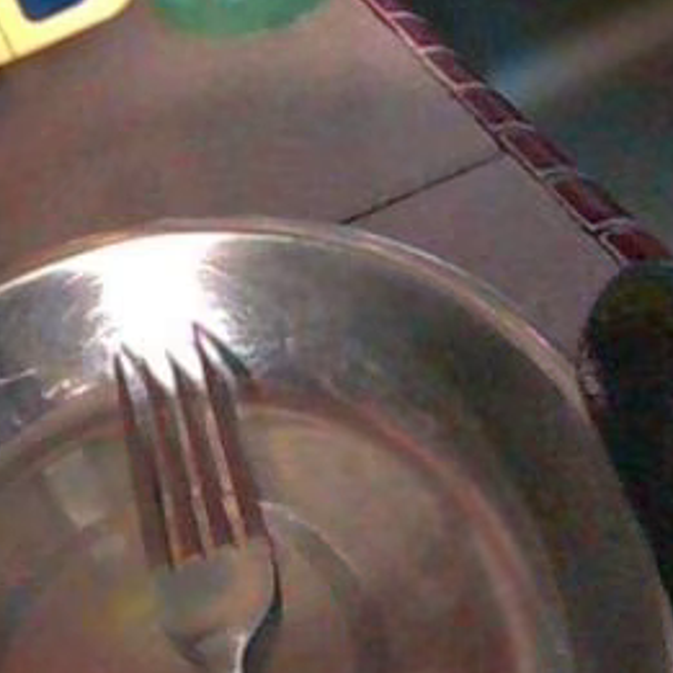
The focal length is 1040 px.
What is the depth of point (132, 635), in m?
0.196
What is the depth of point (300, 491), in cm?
20.6
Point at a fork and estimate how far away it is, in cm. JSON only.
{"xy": [210, 553], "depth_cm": 20.3}
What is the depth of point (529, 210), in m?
0.242
